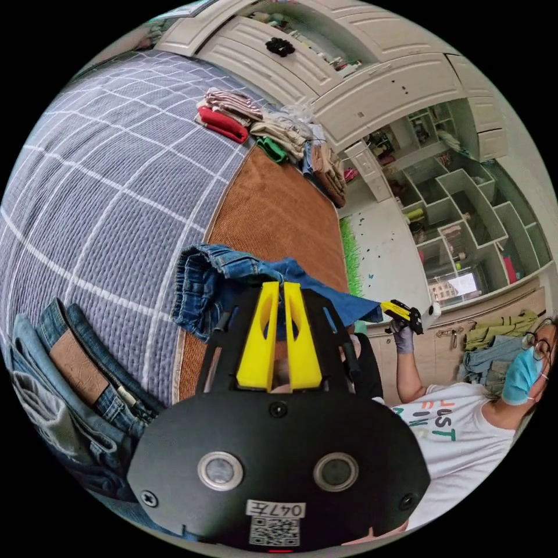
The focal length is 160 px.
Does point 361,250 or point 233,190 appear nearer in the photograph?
point 233,190

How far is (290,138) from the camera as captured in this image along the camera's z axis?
70.0 centimetres

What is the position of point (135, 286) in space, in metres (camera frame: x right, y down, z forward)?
(-0.273, 0.008, 0.235)

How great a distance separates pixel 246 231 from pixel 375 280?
175.2cm

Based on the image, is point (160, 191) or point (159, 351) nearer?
point (159, 351)

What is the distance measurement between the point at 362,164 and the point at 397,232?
90.2cm

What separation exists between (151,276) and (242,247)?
0.252 m

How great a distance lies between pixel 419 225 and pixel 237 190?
220.3cm

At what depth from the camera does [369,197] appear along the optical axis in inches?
79.62

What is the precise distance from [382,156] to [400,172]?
378 millimetres

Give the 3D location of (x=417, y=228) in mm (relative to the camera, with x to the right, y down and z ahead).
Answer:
(1708, -675, 1546)

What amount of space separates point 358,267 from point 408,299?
2.429 ft

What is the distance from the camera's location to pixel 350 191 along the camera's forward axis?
2281 mm

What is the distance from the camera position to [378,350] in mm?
1486

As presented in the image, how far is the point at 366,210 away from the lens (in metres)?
2.030

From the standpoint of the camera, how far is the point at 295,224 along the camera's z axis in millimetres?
676

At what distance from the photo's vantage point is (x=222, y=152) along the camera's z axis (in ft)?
1.597

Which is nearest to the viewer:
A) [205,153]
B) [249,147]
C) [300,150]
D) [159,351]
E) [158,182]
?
[159,351]

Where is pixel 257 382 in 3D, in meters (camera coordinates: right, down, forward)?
(-0.009, 0.041, 0.060)

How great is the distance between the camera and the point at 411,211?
159.4 centimetres

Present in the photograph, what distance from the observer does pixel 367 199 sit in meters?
2.043

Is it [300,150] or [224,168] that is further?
[300,150]

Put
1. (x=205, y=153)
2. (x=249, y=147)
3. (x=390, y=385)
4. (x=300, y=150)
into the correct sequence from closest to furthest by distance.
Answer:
(x=205, y=153) < (x=249, y=147) < (x=300, y=150) < (x=390, y=385)
